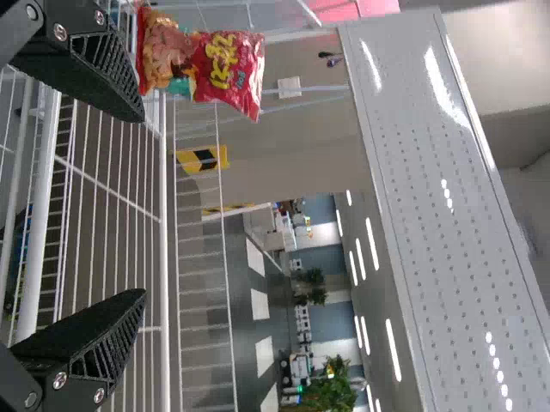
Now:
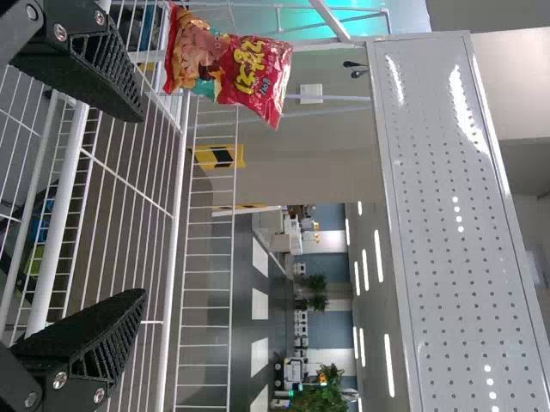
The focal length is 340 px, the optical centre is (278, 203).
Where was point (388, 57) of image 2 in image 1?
[361, 41]
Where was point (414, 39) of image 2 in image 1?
[385, 20]
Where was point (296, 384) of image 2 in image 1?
[304, 379]
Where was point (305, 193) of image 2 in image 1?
[293, 188]
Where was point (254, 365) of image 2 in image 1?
[260, 364]
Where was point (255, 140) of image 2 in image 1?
[238, 139]
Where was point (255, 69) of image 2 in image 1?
[229, 62]
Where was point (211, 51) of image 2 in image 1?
[182, 49]
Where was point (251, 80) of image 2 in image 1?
[225, 74]
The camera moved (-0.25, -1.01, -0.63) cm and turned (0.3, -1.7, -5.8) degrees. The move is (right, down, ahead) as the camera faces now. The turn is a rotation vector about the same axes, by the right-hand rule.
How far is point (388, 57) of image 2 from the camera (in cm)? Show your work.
Same point in image 1: (361, 41)
Lens distortion: small
Corrected for the turn = (361, 41) rotated by (-0.3, 1.7, 5.8) degrees = (388, 52)
Disparity in y = 52 − 57 = -5 px, too small to triangulate
Estimated depth ≈ 62.1 cm
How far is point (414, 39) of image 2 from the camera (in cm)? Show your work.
Same point in image 1: (385, 20)
Lens distortion: small
Corrected for the turn = (385, 20) rotated by (-0.3, 1.7, 5.8) degrees = (414, 33)
Disparity in y = 33 − 39 = -6 px, too small to triangulate
Estimated depth ≈ 62.8 cm
